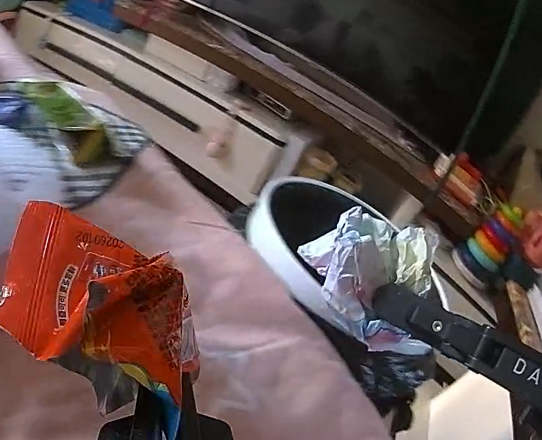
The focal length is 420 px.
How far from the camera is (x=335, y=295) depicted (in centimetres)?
21.3

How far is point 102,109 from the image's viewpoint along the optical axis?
377mm

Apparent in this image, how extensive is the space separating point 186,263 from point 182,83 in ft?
3.377

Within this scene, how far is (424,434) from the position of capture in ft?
2.695

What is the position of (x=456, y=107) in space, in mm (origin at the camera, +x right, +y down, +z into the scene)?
(560, -337, 1125)

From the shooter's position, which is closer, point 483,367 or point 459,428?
point 483,367

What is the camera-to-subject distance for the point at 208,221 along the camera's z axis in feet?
0.992

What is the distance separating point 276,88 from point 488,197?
2.211 ft

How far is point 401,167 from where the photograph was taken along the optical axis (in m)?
1.073

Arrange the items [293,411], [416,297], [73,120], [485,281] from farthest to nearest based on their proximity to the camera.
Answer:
1. [485,281]
2. [73,120]
3. [293,411]
4. [416,297]

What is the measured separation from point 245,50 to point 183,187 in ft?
3.285

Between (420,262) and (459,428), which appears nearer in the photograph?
(420,262)

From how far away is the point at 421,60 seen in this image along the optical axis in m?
1.121

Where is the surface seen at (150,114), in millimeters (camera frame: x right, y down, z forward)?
(-361, -337, 1247)

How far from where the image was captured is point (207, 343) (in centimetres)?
22.5

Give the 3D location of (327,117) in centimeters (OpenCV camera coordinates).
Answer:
(15.8, -27.4, 109.8)

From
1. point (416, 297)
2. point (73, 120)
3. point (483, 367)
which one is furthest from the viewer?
point (73, 120)

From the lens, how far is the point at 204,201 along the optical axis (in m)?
0.324

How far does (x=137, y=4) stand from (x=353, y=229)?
51.75 inches

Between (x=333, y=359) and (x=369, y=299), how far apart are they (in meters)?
0.070

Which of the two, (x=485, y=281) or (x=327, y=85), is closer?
(x=485, y=281)

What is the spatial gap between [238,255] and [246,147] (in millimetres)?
921

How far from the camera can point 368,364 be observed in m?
0.279
